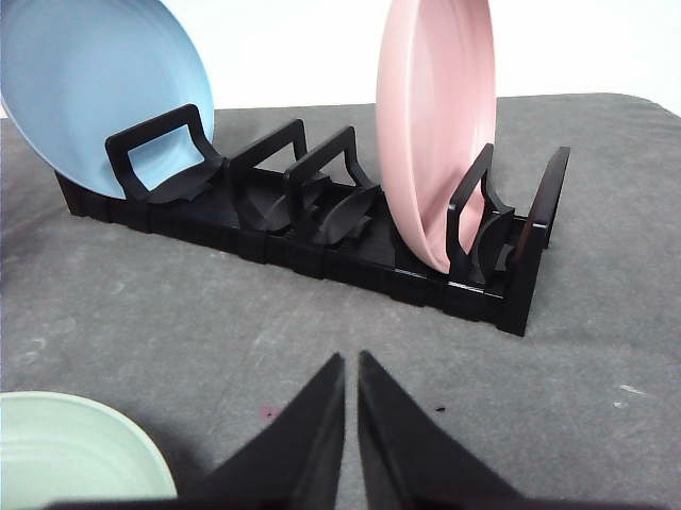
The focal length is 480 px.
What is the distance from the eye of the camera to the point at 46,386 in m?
0.270

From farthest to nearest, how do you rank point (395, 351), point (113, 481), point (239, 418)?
point (395, 351) > point (239, 418) > point (113, 481)

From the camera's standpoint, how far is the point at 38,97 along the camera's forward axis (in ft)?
1.209

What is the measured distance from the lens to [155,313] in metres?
0.319

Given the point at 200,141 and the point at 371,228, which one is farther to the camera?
the point at 200,141

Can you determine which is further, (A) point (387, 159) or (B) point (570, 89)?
(B) point (570, 89)

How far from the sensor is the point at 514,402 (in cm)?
25.2

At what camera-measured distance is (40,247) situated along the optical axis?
392mm

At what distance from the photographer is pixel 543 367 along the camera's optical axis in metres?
0.271

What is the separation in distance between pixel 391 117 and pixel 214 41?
1.633 ft

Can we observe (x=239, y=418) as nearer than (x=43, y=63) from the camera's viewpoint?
Yes

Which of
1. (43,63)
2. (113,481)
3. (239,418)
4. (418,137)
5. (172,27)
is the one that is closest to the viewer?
(113,481)

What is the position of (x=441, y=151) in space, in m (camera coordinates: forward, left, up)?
(0.354, -0.067, 0.075)

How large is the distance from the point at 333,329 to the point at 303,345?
0.022 meters

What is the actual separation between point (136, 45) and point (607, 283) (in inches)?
17.46

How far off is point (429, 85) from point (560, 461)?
24.1 cm

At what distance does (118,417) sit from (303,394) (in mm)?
173

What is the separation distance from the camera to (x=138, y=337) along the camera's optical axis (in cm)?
30.1

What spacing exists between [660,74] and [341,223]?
0.577 m

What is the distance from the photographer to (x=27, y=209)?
1.467ft

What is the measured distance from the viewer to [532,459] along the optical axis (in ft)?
0.739

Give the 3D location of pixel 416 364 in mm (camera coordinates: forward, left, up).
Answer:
(276, -38, -64)

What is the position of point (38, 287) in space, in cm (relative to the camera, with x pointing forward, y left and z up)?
(34.6, 22.2, -2.4)
